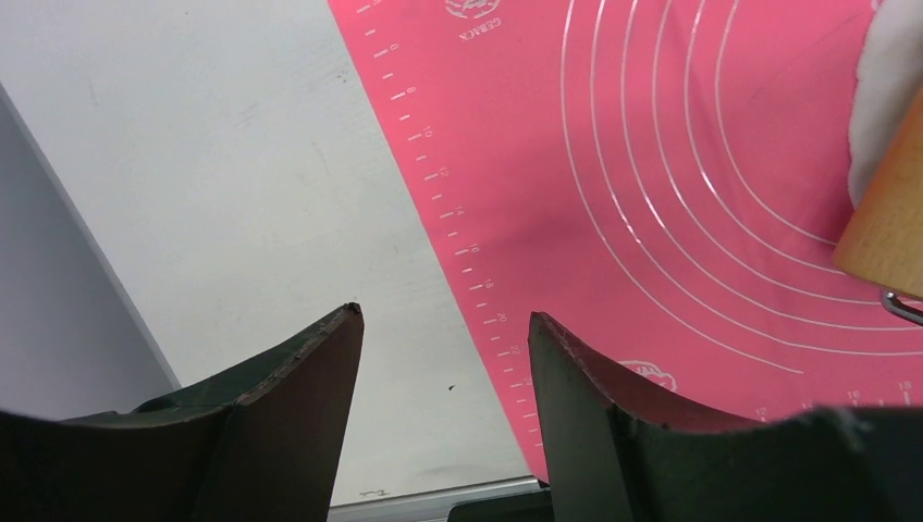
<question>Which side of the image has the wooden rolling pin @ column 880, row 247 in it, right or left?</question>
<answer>right</answer>
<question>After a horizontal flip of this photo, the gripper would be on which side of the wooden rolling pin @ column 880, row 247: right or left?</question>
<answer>right</answer>
